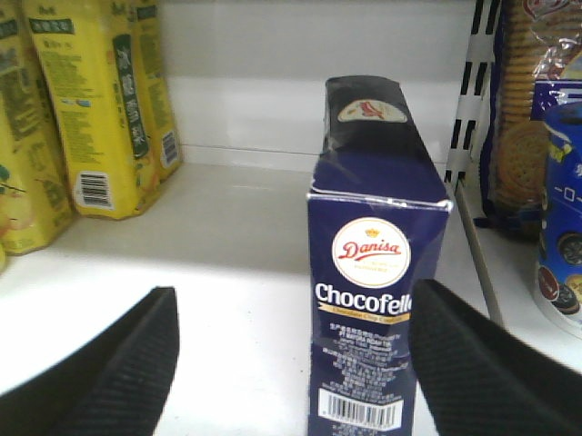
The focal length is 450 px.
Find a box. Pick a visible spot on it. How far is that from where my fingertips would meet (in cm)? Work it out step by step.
Where the fingertips would meet: pixel (291, 316), depth ≈ 12.0 cm
Box: pixel (378, 203), depth ≈ 13.2 cm
Forward = object depth - fingertip depth = 13.2 - 12.0 = 1.2 cm
Right of the fingertips ≈ 2.6 cm
Down from the fingertips ≈ -3.0 cm
Total distance = sqrt(forward^2 + right^2 + down^2) = sqrt(1.2^2 + 2.6^2 + (-3.0)^2) = 4.1 cm
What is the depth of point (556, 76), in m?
0.292
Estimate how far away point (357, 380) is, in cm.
15.9
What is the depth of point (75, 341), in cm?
24.7
